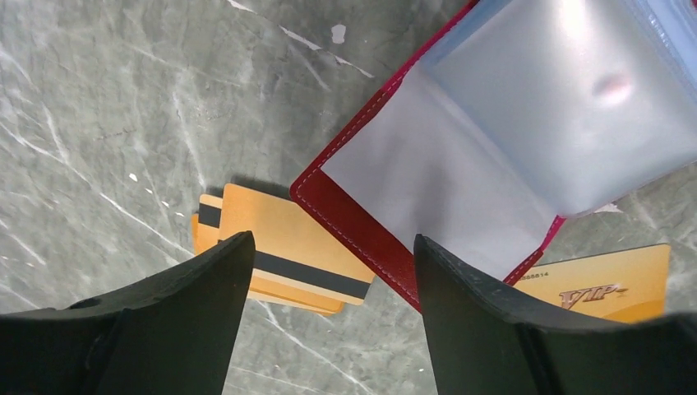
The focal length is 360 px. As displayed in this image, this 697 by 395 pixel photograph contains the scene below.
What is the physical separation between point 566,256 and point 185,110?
201mm

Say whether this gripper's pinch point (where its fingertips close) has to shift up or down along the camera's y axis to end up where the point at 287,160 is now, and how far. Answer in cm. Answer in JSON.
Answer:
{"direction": "up", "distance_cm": 3.6}

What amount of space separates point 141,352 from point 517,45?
142 millimetres

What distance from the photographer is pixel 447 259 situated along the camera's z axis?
11.2 centimetres

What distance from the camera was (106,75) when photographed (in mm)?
159

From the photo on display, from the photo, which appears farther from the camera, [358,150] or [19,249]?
[19,249]

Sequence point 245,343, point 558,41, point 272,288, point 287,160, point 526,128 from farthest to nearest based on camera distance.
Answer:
point 245,343
point 272,288
point 287,160
point 526,128
point 558,41

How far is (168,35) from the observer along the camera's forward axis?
5.82 inches

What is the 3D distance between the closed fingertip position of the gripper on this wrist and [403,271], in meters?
0.032

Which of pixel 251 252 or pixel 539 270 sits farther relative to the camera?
pixel 539 270

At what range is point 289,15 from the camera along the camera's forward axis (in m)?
0.140

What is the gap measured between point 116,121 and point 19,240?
0.118m

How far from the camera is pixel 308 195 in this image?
140 millimetres

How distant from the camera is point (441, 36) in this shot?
13.5cm

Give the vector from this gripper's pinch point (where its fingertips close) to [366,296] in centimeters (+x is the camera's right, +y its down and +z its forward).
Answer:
(1.7, 3.9, 5.9)

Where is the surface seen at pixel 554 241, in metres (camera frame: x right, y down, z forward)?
(0.104, 0.021, 0.178)

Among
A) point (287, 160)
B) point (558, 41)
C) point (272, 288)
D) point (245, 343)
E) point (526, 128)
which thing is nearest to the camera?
point (558, 41)

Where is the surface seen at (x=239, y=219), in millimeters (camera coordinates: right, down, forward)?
(-55, 10, 182)

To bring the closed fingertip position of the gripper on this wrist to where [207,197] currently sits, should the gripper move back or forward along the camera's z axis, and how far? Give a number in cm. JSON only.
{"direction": "forward", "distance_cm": 2.9}

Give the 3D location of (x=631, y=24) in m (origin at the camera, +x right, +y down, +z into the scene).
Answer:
(0.094, -0.058, 0.116)

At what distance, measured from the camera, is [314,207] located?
141mm

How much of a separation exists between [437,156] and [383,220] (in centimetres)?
3.4

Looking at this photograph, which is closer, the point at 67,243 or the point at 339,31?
the point at 339,31

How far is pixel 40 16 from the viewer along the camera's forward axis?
149 mm

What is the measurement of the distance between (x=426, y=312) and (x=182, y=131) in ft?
0.446

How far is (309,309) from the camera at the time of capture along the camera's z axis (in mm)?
212

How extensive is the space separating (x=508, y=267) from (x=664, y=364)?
0.422ft
